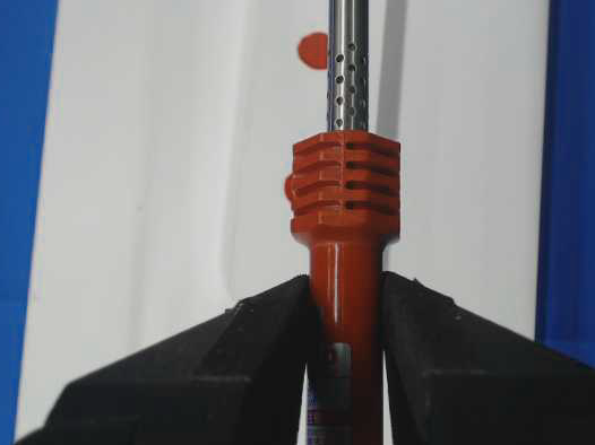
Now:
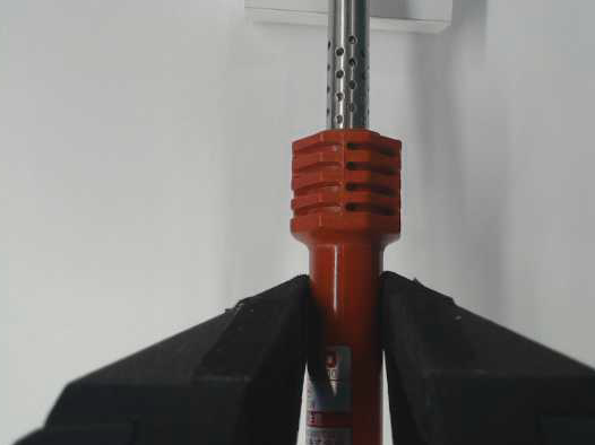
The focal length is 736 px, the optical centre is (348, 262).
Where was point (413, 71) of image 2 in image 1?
hidden
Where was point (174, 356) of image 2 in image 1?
on the gripper
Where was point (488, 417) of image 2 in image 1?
on the gripper
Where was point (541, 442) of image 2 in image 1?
on the gripper
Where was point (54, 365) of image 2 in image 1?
out of view
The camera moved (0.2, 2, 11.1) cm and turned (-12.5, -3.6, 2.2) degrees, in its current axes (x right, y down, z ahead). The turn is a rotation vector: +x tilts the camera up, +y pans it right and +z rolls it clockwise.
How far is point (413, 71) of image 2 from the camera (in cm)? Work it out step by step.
Match in image 1: hidden, so can't triangulate
Depth ≈ 21.5 cm
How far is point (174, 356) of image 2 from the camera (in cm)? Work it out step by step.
Match in image 1: it moves with the camera, so can't triangulate
Depth ≈ 9.4 cm
